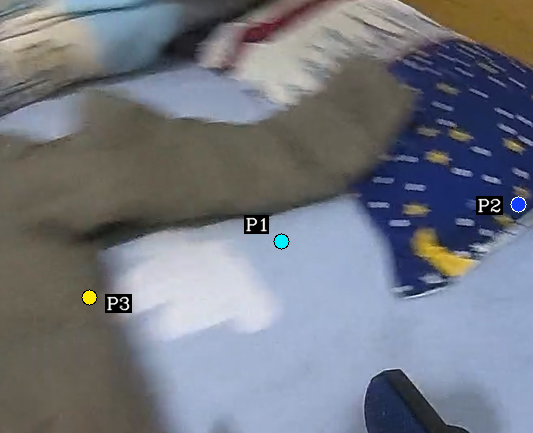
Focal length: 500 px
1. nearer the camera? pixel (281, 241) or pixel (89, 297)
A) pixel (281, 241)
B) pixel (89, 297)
B
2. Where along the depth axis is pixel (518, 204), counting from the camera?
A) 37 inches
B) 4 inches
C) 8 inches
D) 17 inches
D
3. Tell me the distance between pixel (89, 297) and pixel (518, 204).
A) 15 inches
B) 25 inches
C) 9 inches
A
